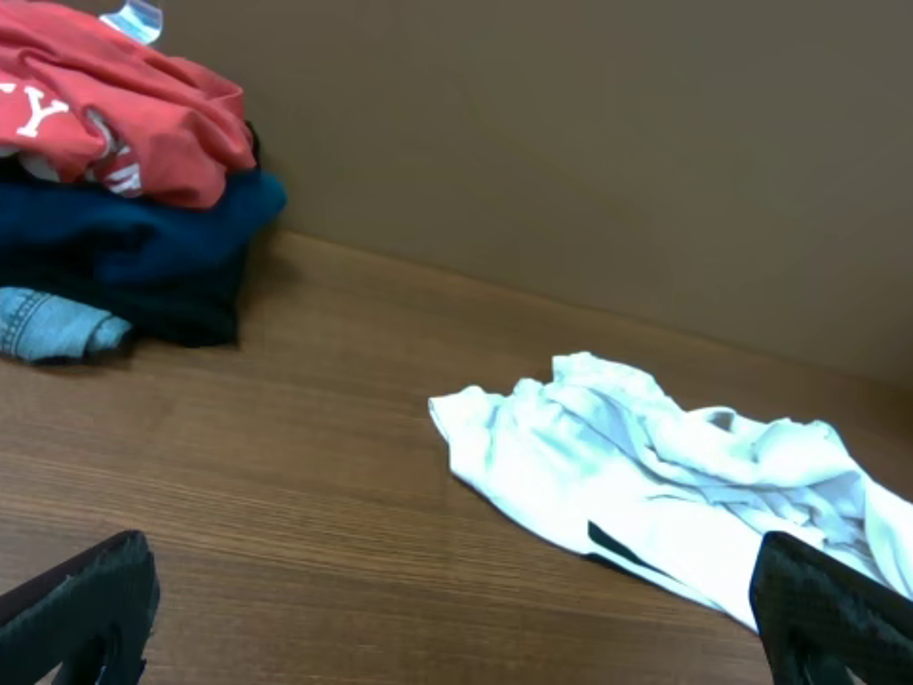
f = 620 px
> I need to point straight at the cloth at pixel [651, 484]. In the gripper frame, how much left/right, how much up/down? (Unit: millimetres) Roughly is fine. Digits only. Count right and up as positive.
126, -191
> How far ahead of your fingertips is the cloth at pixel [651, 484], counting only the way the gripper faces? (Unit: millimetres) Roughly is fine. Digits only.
255
